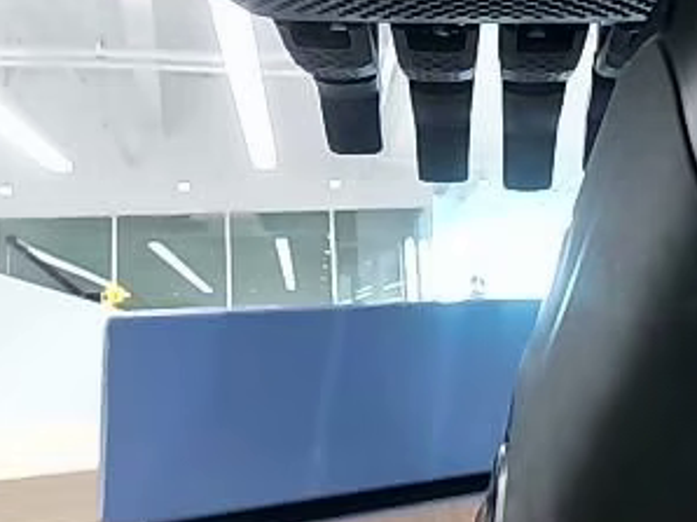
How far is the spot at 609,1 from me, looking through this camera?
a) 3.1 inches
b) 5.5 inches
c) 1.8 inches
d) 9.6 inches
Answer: a
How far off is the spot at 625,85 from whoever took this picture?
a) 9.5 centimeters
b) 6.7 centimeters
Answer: b
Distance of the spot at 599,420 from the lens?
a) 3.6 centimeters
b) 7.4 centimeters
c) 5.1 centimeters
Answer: b
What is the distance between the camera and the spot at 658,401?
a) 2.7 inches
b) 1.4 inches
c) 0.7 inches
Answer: a
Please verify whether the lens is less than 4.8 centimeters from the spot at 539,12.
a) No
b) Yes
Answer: a
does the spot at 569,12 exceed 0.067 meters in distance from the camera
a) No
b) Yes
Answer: b
